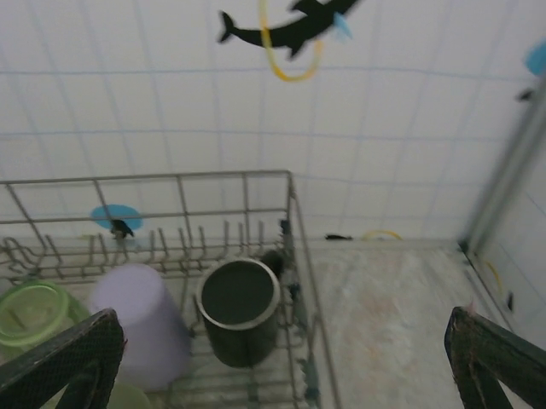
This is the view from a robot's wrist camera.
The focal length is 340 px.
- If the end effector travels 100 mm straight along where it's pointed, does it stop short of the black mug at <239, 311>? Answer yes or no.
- yes
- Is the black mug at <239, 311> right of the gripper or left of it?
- left
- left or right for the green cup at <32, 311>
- left
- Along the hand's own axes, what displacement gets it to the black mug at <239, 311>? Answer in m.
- left: 0.039 m, down: 0.154 m, forward: 0.167 m
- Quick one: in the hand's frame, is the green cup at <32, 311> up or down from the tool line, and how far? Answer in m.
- down: 0.164 m
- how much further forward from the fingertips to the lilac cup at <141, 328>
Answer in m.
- 0.137 m
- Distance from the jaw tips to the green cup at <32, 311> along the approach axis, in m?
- 0.173 m
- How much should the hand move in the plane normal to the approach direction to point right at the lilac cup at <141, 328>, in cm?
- left: 11.9 cm, down: 14.6 cm
